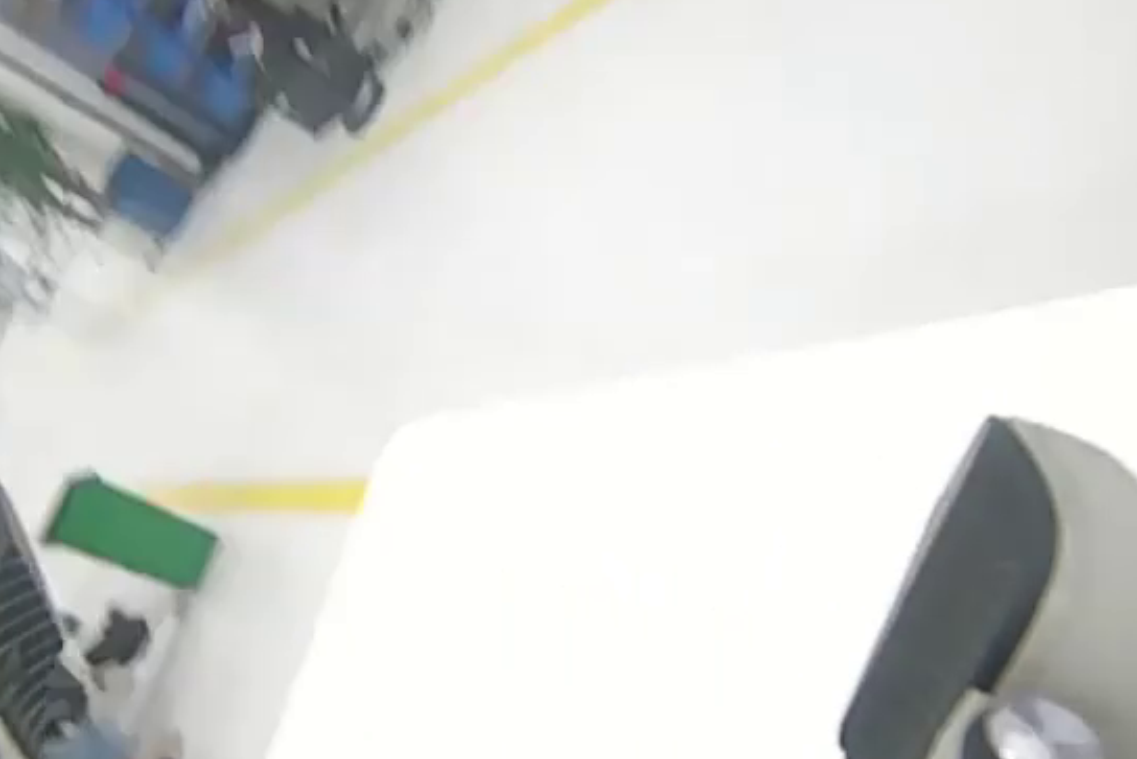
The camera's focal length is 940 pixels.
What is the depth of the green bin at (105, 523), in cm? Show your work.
Physical span ~ 49.1 cm
Edge pixels: (56, 503), (206, 571)
Span in pixels = sqrt((206 - 56)**2 + (571 - 503)**2) = 165 px
Depth = focal length * physical span / span in pixels = 940 * 49.1 / 165 = 279.7 cm
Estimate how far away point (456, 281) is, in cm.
250.3
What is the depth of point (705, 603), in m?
0.473
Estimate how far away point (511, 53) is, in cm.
290.6
